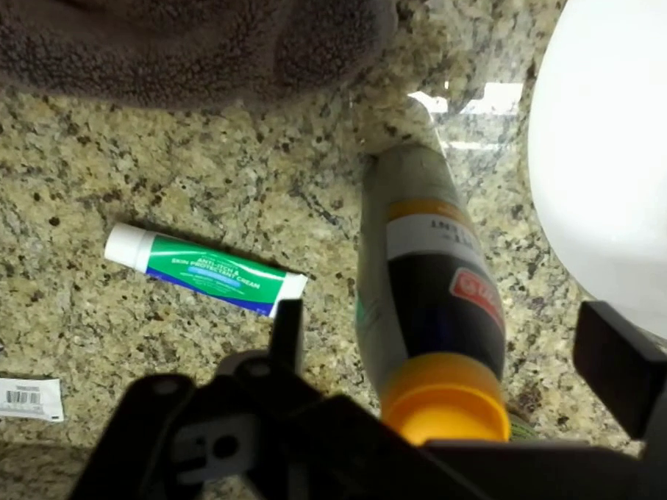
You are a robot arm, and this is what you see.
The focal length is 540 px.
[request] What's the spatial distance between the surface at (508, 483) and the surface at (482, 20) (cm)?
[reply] 23.7 cm
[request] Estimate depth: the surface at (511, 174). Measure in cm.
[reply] 29.7 cm
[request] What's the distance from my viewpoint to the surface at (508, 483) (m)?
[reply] 0.086 m
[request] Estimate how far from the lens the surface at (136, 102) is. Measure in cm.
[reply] 23.3 cm
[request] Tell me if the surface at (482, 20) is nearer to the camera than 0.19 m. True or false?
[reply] false
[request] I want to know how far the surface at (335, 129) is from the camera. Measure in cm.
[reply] 29.3 cm
